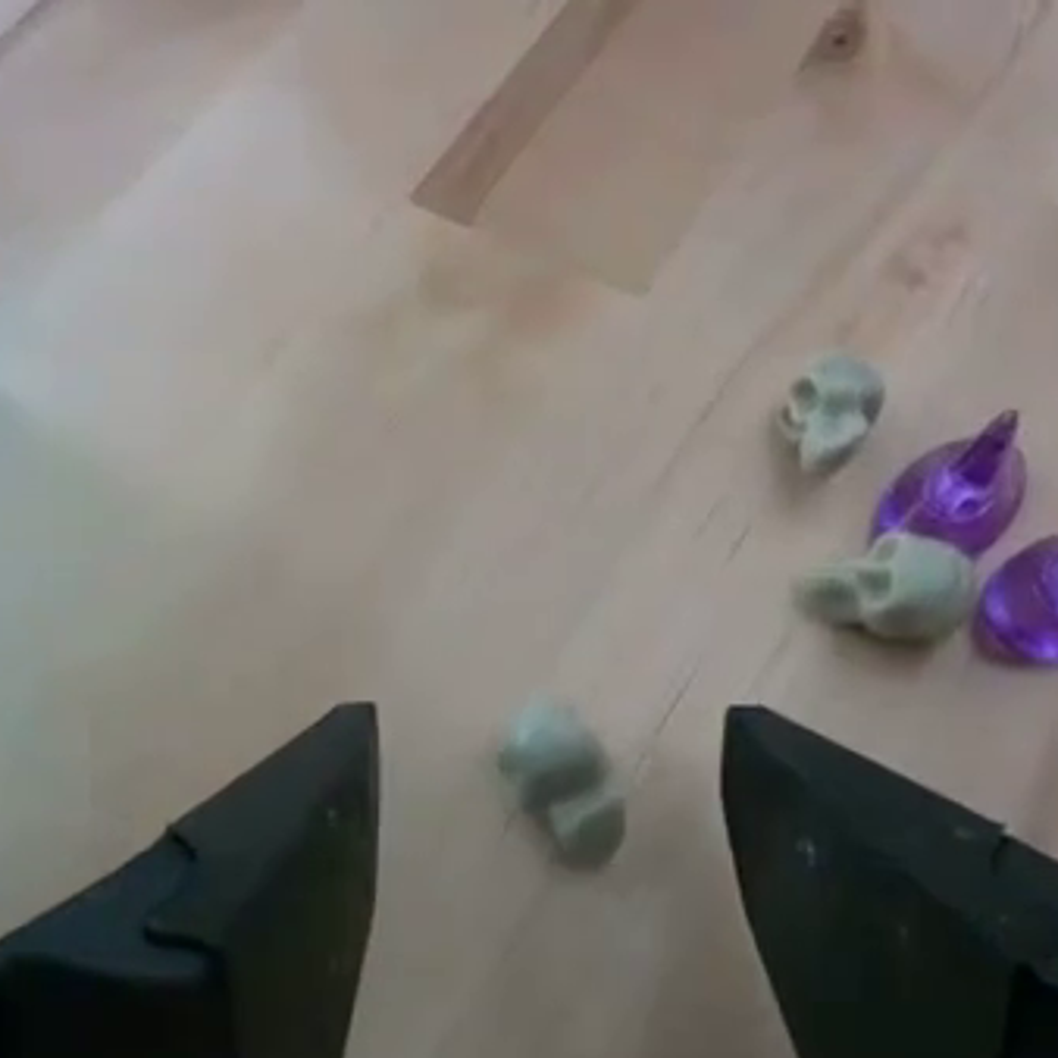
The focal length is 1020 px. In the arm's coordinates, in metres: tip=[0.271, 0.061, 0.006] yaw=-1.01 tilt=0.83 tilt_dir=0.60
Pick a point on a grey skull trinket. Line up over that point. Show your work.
Grey skull trinket: pixel (561, 780)
Going straight down, the gripper lands at: (553, 789)
Gap right in the picture: about 0.001 m
Gap up in the picture: about 0.000 m
Picture right, in the arm's axes = (cos(yaw), sin(yaw)) = (cos(-1.01), sin(-1.01)) = (0.532, -0.847)
Picture up, in the arm's axes = (-sin(yaw), cos(yaw)) = (0.847, 0.532)
Move = gap right * picture right + gap up * picture up = 0.001 * (0.532, -0.847) + 0.000 * (0.847, 0.532) = (0.001, -0.001) m
New position = tip + move = (0.271, 0.061) + (0.001, -0.001) = (0.272, 0.060) m
Distance to move = sqrt(0.001^2 + (-0.001)^2) = 0.001 m
Lined up to begin with (within 0.02 m)? 0.001 < 0.02, so yes
